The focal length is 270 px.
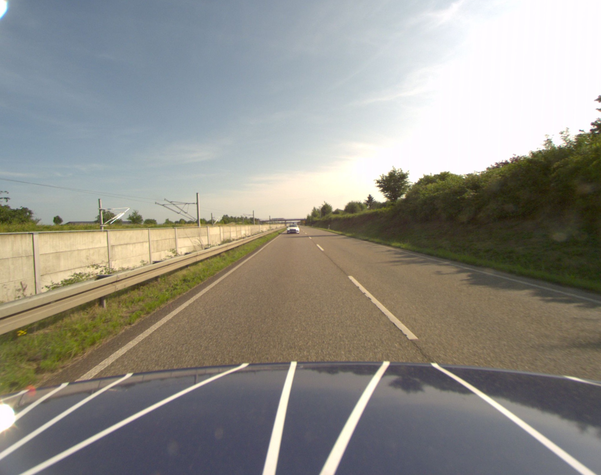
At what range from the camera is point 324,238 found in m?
24.1

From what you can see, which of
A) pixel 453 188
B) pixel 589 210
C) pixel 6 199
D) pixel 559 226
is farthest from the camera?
pixel 6 199

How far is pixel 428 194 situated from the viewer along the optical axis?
71.4 ft

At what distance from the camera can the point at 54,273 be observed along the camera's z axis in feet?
44.5

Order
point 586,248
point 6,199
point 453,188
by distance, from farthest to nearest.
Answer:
point 6,199 → point 453,188 → point 586,248

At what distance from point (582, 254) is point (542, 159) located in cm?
704

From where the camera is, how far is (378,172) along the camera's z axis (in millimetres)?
35974

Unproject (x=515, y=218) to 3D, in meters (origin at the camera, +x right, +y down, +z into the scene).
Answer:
(11.06, -1.01, 14.31)

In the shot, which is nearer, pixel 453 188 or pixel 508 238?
pixel 508 238

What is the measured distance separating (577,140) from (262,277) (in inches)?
610

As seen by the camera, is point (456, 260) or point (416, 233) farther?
point (416, 233)

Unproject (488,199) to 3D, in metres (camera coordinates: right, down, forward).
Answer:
(10.95, -2.25, 16.17)

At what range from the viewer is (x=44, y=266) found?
13.0m

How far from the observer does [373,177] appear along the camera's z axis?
36828 mm

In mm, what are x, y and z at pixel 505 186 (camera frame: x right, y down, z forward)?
(11118, -2808, 15046)

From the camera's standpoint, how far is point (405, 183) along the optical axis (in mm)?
34898

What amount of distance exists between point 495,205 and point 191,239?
26804 mm

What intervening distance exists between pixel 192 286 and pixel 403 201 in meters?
25.2

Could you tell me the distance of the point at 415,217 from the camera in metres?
25.2

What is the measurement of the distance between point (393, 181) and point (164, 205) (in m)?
29.0

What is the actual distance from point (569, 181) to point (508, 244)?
11.0 ft

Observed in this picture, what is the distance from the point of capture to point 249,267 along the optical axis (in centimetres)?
1071

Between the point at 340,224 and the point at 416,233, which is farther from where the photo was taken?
the point at 340,224
